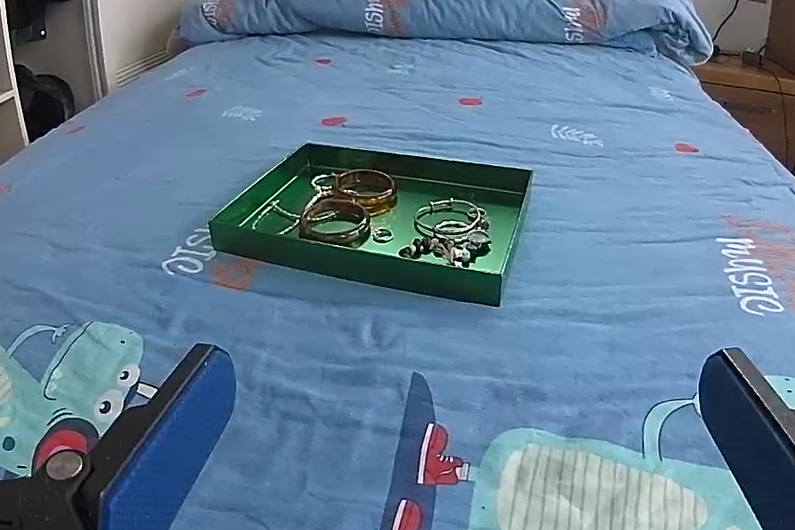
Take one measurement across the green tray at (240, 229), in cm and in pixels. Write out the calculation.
Real span ≈ 31.1 cm
Opposite edges: (237, 195), (516, 238)
Span in the image = √((516 − 237)² + (238 − 195)²) = 282 px
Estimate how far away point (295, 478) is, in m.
0.306
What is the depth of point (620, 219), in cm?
61.6
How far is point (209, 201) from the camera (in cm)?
61.4
